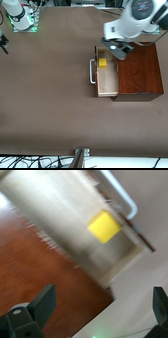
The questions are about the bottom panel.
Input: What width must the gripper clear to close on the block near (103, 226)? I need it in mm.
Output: Close to 54 millimetres.
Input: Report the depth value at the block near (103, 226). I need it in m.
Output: 0.350 metres from the camera.
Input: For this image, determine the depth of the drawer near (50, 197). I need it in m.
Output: It's 0.349 metres away.
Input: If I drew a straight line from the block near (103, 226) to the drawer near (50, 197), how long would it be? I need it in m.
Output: Looks like 0.128 metres.
